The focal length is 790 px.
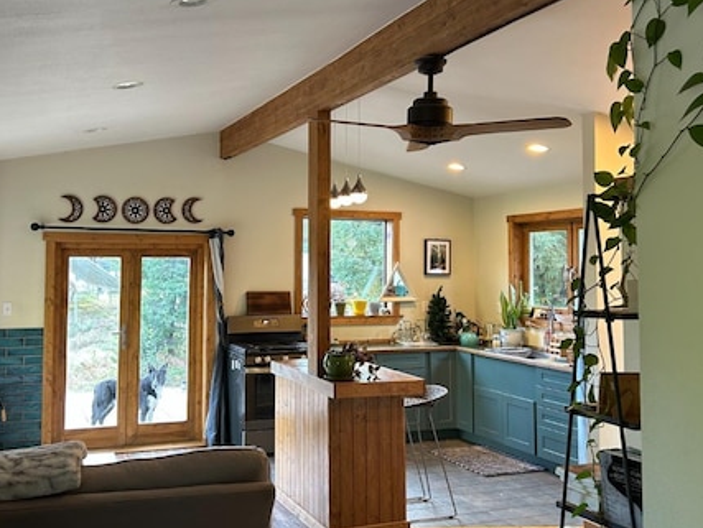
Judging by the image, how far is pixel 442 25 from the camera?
3332 mm

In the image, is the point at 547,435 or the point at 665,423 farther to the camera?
the point at 547,435

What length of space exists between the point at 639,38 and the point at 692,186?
48 centimetres

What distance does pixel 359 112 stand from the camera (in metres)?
6.12

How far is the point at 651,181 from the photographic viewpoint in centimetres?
224

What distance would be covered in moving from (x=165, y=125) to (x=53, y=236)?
4.66ft

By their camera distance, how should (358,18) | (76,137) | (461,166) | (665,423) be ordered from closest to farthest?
(665,423)
(358,18)
(76,137)
(461,166)

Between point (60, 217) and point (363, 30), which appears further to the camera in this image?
point (60, 217)

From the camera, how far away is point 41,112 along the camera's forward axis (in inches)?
185

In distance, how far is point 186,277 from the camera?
7176 mm

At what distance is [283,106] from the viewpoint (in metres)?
5.39

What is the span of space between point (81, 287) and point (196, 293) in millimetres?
1017

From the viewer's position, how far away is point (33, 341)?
6.57m

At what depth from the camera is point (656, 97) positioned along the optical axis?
2.22 meters

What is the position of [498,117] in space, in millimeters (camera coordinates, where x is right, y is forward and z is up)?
(1026, 5547, 1030)

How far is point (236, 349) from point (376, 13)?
3847mm

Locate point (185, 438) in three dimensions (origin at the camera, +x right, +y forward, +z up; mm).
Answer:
(-1499, 7129, -1566)

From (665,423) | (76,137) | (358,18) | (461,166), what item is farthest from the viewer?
(461,166)

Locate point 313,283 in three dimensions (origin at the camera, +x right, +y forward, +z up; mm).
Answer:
(-233, 4828, -119)

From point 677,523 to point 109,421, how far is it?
5.59 metres

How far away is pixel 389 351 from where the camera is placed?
7166 mm

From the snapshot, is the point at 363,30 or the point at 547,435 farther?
the point at 547,435

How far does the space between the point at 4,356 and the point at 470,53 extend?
15.0 ft
